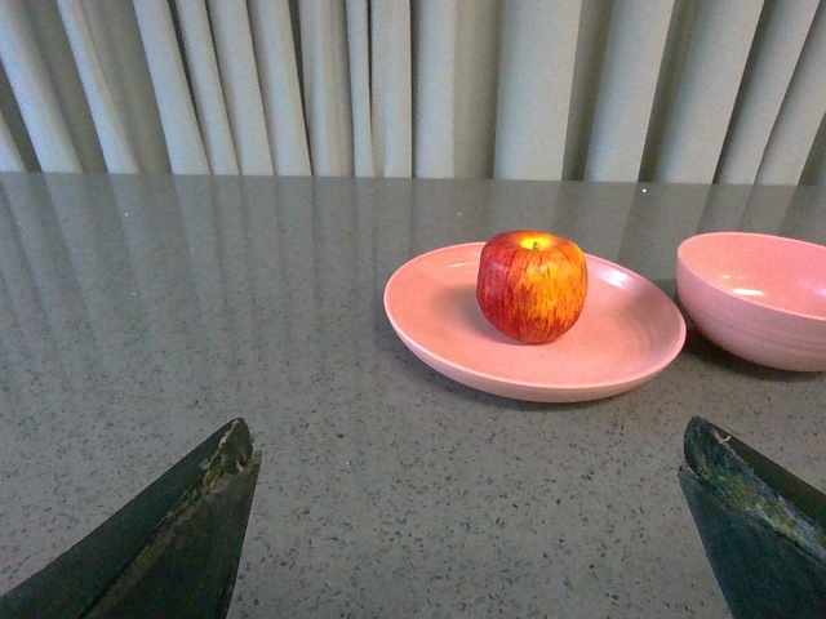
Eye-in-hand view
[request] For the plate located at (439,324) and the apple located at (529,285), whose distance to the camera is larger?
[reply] plate
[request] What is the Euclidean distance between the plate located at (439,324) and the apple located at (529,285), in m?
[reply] 0.079
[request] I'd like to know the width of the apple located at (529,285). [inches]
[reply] 2.6
